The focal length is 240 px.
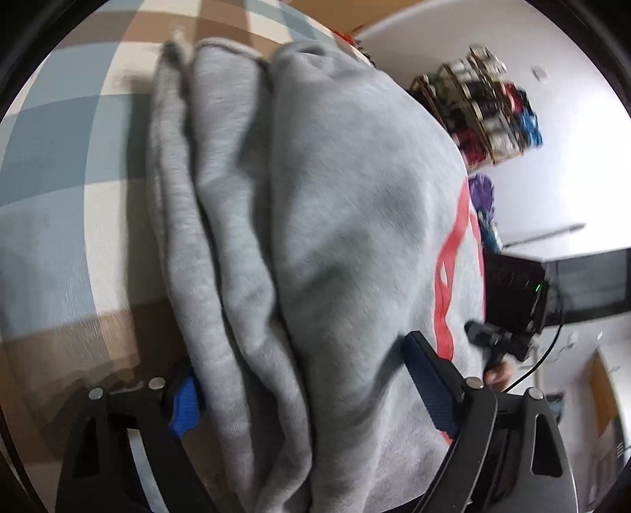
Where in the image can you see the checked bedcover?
(59,157)

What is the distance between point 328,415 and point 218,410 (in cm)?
4.4

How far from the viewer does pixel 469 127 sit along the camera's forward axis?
93.2 cm

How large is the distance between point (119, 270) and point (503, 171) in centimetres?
162.7

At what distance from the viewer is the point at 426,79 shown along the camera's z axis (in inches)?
37.94

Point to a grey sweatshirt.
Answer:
(335, 197)

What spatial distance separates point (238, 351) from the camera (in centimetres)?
8.1

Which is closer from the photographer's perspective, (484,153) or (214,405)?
(214,405)

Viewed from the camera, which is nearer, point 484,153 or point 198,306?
point 198,306

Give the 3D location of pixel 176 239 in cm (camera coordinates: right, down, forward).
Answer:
(-4.8, -1.0, 7.6)

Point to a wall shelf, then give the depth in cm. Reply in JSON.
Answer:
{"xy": [485, 106], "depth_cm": 80.0}

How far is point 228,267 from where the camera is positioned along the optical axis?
80 mm

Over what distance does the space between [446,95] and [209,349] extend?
1530 mm

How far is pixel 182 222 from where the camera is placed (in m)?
0.077

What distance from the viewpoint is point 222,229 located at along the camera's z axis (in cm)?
8.1

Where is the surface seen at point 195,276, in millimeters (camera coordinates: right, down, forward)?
(-40, 3, 76)

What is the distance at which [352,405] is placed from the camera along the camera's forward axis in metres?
0.085

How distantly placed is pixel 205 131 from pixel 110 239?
5.9cm

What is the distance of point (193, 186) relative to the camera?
81 millimetres
